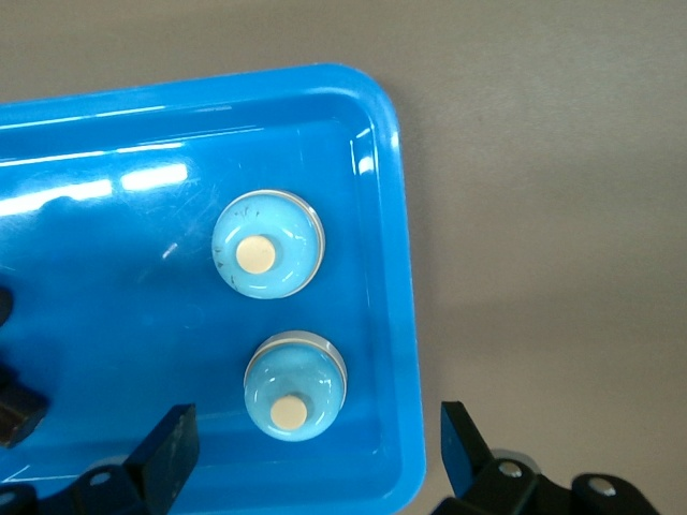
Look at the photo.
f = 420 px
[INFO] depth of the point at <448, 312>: 10.2 inches
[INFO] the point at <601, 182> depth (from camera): 9.5 inches
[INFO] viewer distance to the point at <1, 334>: 10.6 inches
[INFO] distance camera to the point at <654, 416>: 10.5 inches
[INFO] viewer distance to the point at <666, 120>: 9.2 inches
